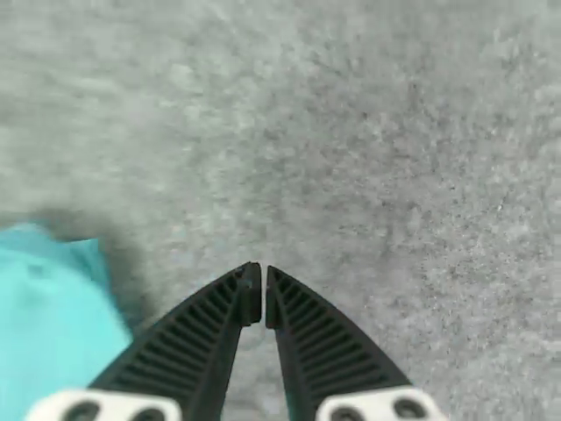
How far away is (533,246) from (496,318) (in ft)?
0.11

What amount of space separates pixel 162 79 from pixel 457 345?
158 millimetres

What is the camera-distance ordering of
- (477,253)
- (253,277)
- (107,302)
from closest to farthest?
(253,277)
(107,302)
(477,253)

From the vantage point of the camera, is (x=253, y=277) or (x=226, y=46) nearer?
(x=253, y=277)

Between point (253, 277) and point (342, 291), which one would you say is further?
point (342, 291)

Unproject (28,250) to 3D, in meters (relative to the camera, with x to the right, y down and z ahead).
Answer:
(-0.090, 0.014, 0.137)

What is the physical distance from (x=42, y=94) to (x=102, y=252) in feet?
0.20

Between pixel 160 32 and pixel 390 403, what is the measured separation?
5.50 inches

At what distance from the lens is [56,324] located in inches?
5.76

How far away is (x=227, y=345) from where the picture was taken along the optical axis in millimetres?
98

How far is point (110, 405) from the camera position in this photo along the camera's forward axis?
0.217 ft

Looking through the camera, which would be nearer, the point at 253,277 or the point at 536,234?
the point at 253,277

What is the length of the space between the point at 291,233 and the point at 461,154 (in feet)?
0.24

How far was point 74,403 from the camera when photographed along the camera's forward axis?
0.217 ft

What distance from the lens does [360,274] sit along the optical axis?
0.16 m

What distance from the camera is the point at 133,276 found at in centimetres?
15.2

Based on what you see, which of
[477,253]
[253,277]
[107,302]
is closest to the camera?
[253,277]

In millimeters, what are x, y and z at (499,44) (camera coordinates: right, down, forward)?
(82, -65, 154)

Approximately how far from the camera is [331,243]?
0.16m

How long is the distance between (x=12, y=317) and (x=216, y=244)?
78 millimetres

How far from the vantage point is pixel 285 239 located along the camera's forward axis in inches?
6.13

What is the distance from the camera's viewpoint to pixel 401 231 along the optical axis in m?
0.16

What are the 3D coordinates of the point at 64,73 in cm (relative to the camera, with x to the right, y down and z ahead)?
(-8.1, -5.0, 14.4)
